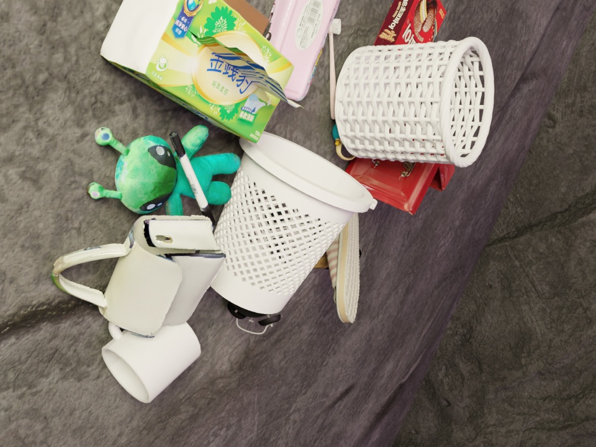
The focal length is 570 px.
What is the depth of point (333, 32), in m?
0.88
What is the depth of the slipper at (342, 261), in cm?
108.0
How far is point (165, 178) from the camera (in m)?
0.61
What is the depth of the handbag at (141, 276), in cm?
64.1
